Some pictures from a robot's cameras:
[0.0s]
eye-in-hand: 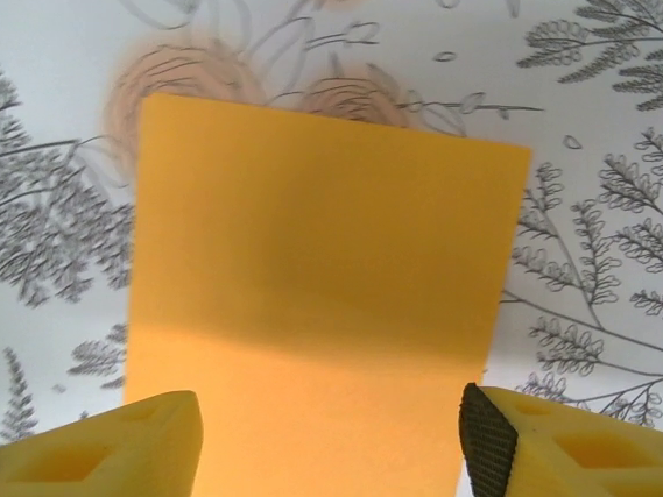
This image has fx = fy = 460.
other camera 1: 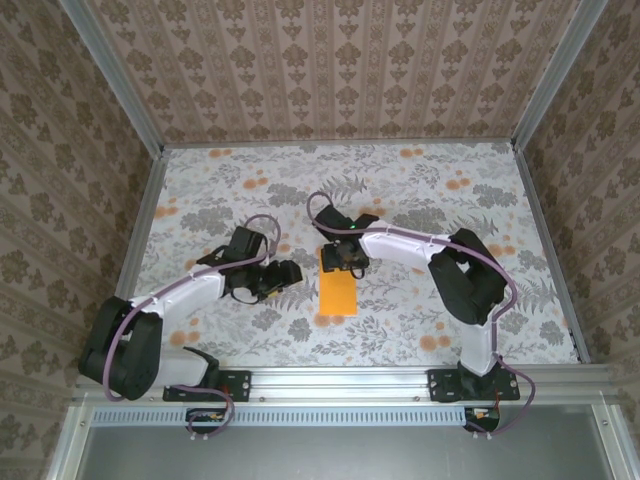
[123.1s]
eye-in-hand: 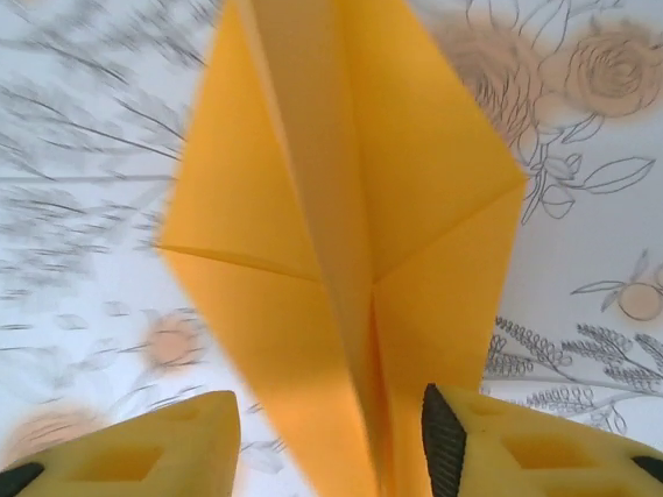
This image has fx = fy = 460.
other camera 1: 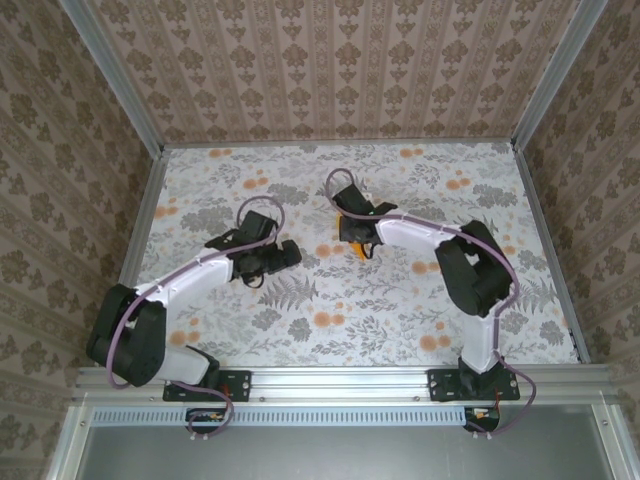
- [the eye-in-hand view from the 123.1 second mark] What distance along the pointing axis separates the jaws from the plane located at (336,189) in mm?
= 36
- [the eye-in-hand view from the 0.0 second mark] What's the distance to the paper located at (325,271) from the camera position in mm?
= 117
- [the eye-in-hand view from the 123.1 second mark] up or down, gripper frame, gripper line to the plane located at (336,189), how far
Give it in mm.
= 35 up
